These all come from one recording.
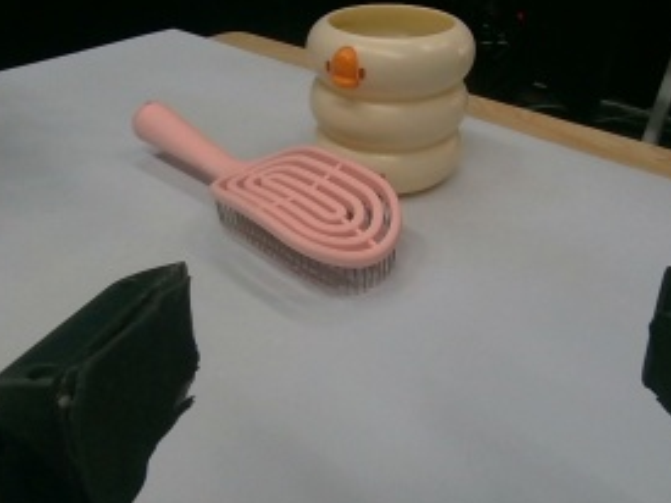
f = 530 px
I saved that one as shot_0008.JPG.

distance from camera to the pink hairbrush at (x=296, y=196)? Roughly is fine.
29 cm.

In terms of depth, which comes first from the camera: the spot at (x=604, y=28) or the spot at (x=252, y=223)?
The spot at (x=252, y=223).

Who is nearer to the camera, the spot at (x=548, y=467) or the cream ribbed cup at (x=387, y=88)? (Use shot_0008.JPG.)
The spot at (x=548, y=467).

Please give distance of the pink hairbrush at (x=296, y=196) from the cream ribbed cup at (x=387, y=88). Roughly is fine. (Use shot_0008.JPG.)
8 cm.

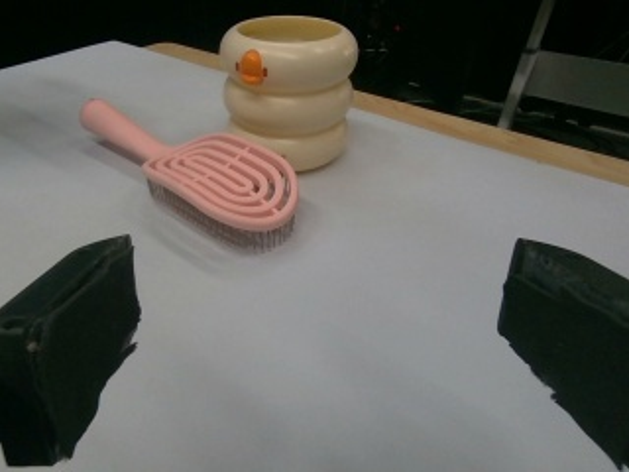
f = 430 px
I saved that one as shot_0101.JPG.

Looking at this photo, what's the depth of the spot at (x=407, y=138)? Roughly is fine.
40 cm.

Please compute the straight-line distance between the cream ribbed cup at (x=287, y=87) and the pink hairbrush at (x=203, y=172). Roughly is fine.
8 cm.

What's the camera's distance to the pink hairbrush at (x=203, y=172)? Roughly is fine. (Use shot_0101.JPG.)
28 cm.

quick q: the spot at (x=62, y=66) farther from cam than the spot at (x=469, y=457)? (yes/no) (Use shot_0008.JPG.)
Yes.

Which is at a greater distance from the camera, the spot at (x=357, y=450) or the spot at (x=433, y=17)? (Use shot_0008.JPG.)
The spot at (x=433, y=17).

